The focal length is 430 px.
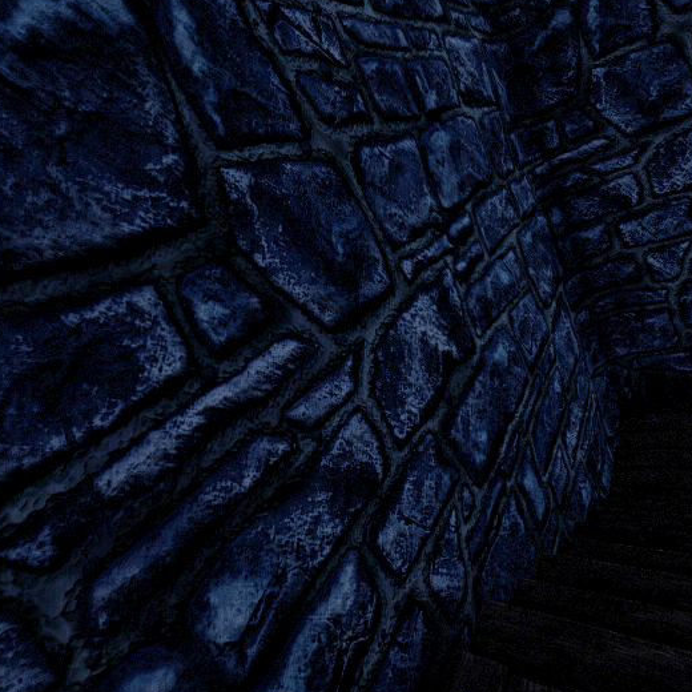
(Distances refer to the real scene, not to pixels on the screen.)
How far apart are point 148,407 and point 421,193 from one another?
197cm

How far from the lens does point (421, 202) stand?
2.49 metres

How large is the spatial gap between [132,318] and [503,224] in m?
3.09

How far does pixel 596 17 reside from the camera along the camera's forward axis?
3.71 metres

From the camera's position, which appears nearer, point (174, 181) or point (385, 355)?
point (174, 181)

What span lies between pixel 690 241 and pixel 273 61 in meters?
4.49

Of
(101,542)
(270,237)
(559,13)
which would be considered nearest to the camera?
(101,542)

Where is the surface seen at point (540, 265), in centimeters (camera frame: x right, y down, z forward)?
(190, -79, 402)

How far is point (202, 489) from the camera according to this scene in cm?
131

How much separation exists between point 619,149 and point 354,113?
11.3 ft

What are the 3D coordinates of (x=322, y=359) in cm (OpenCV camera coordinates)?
(-9, 5, 173)

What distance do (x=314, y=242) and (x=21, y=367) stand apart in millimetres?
1095

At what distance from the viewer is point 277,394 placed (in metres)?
1.55

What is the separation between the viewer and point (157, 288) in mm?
1281

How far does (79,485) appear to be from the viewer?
1.08 meters

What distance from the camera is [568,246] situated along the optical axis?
4606 mm

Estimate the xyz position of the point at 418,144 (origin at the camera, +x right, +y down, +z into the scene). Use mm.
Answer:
(456, -1261, 2575)

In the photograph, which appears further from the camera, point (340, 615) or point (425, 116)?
point (425, 116)

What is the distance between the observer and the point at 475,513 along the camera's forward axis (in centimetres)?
245

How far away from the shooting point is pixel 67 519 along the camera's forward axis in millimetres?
1060

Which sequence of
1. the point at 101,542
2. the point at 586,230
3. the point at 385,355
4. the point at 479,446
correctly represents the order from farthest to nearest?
1. the point at 586,230
2. the point at 479,446
3. the point at 385,355
4. the point at 101,542

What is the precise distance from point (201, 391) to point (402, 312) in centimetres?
117

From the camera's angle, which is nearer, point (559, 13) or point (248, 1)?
point (248, 1)
